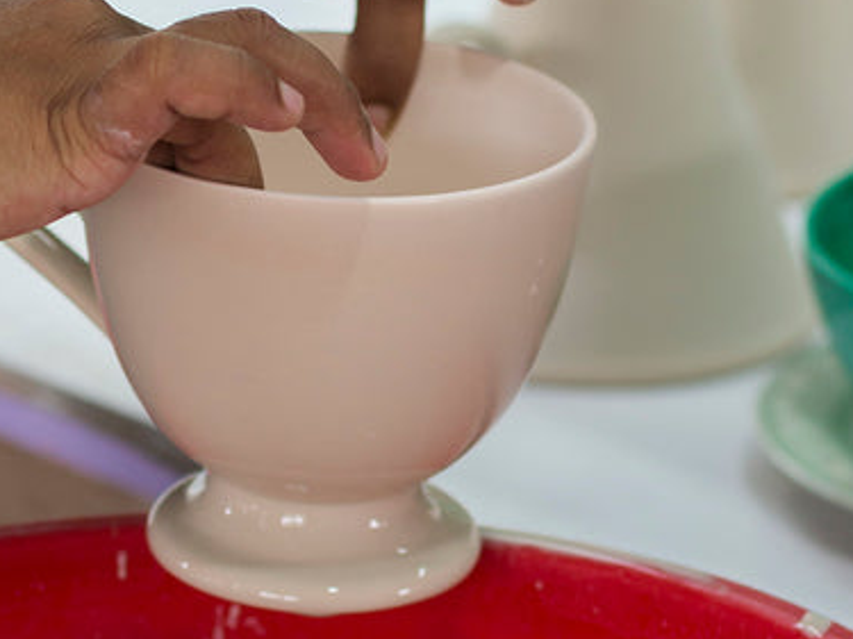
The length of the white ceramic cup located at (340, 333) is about 13 cm.
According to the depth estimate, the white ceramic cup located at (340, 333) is 74 cm from the camera.
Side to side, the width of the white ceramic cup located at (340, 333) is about 9 cm.
